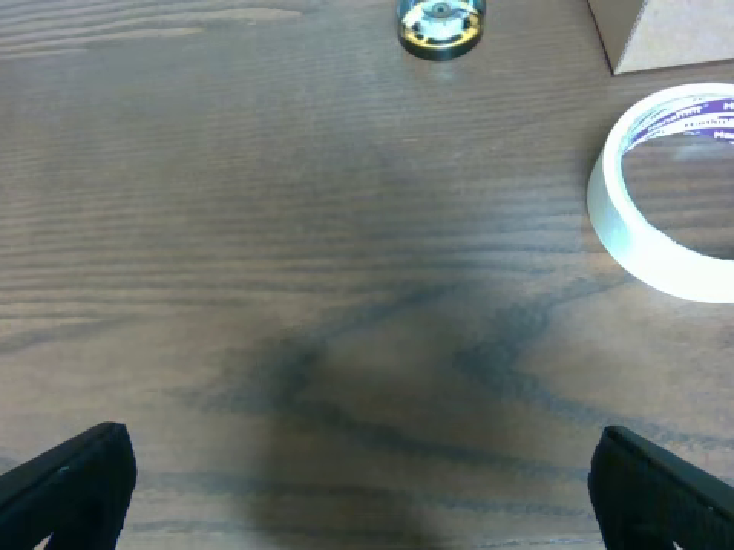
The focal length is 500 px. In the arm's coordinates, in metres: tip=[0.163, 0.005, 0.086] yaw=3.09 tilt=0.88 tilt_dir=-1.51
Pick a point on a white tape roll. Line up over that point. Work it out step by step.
White tape roll: pixel (722, 190)
Spot straight below the gripper: (389, 474)
Gap right in the image ≈ 0.145 m
Gap up in the image ≈ 0.114 m
Image right, in the arm's axes = (cos(yaw), sin(yaw)) = (cos(3.09), sin(3.09)) = (-0.999, 0.052)
Image up, in the arm's axes = (-sin(yaw), cos(yaw)) = (-0.052, -0.999)
Move = gap right × image right + gap up × image up = 0.145 × (-0.999, 0.052) + 0.114 × (-0.052, -0.999) = (-0.151, -0.106) m
Target = tip + move = (0.163, 0.005) + (-0.151, -0.106) = (0.012, -0.101) m
Length of the move = √((-0.151)² + (-0.106)²) = 0.184 m
Lined up already (within 0.02 m)? 0.184 ≥ 0.02, so no
